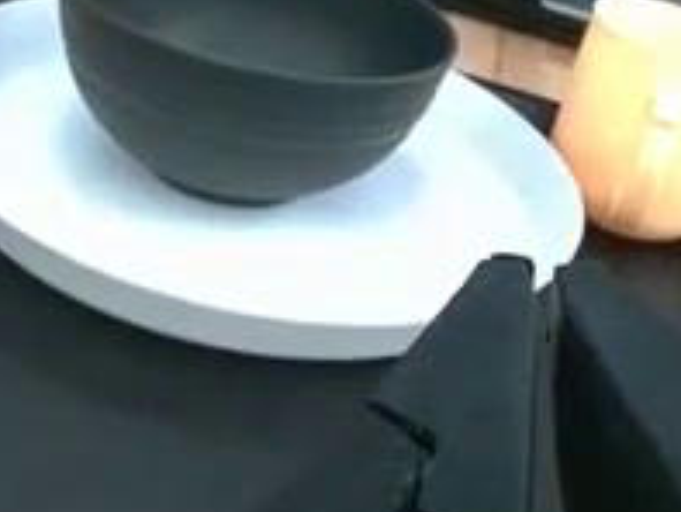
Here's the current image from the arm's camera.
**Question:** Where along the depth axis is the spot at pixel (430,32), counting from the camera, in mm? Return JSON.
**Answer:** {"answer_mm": 450}

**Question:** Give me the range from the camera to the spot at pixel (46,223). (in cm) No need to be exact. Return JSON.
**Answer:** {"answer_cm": 39}

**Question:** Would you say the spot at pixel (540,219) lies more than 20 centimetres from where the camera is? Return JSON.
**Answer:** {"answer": true}

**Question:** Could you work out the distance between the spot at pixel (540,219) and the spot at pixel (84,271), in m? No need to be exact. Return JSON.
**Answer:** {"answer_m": 0.19}

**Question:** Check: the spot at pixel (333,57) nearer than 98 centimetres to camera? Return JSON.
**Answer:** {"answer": true}

